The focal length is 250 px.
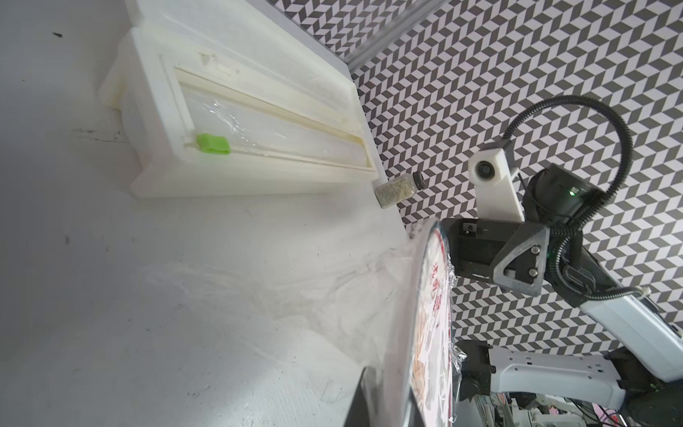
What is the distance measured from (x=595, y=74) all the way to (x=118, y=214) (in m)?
0.87

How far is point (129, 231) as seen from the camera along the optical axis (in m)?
0.22

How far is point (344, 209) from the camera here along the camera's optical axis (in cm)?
51.5

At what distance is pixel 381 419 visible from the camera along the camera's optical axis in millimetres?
67

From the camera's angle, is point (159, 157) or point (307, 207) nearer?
point (159, 157)

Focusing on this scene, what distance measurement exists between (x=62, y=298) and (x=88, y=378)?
0.168 feet

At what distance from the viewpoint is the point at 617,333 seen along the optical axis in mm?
307

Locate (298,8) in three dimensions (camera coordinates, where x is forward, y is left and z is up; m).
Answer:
(0.579, 0.093, 0.425)

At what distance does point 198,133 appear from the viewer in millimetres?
196

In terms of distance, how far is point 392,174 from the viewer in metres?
0.80

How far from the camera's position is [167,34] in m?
0.20

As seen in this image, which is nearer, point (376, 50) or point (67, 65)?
point (67, 65)

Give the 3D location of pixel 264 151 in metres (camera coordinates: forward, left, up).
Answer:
(0.245, 0.071, 0.054)

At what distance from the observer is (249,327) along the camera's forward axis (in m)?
0.28

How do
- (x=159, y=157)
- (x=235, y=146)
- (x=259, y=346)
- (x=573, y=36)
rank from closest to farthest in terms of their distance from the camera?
1. (x=159, y=157)
2. (x=235, y=146)
3. (x=259, y=346)
4. (x=573, y=36)

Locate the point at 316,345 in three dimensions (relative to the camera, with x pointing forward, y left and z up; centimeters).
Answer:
(34.1, 3.2, -16.5)

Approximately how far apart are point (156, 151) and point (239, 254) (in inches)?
5.54

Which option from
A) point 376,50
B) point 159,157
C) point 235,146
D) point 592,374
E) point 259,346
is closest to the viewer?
point 159,157

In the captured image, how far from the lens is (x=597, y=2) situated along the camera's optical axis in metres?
0.52

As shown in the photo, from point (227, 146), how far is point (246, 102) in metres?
0.07

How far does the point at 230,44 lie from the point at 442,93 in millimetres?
623

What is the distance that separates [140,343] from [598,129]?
858 millimetres

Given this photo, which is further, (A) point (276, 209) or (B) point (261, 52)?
(A) point (276, 209)
